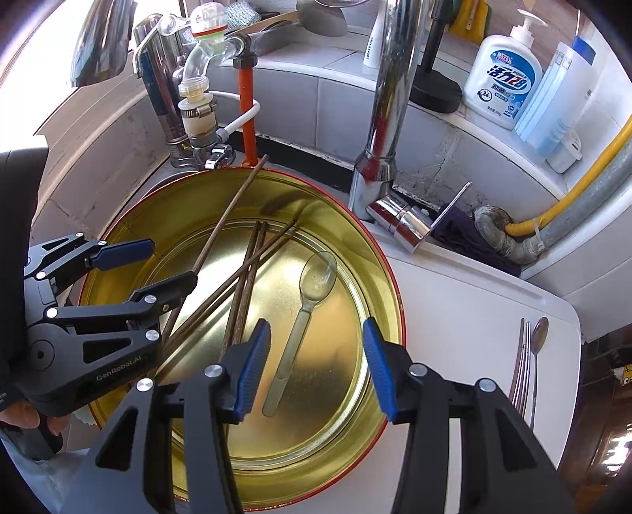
Estimate the true distance between the spot at (435,189) and the spot at (452,273). [centimetres] Return JSON.
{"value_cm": 15}

depth from camera for the spot at (452,273)
[centimetres] Return JSON.
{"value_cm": 25}

From the camera, how far is the spot at (349,155) (centimetres)? Return JSON.
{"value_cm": 36}

From the camera's point of view, which is nearer: the spot at (369,443) or the spot at (361,88)? Return JSON.
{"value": "spot at (369,443)"}

Quick sanity check: the spot at (256,186) more than 9 cm out from the camera? Return JSON.
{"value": true}

